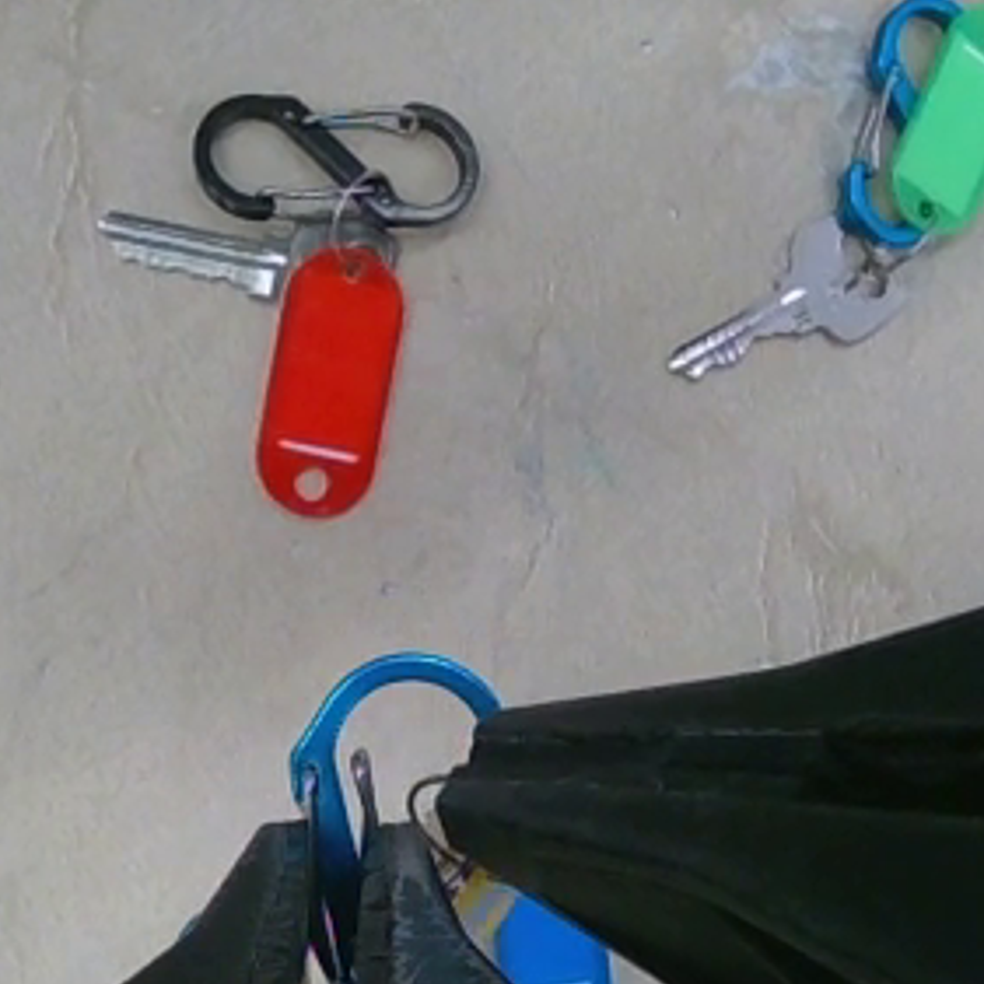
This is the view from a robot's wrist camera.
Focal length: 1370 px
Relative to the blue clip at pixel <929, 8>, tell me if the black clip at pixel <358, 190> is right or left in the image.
left

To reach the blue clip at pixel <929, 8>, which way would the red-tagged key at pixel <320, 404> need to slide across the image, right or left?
right

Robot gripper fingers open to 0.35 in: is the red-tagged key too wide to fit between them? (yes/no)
Yes

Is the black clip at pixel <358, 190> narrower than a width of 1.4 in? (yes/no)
Yes

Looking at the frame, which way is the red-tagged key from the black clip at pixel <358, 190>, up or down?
down

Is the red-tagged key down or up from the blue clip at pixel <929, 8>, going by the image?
down

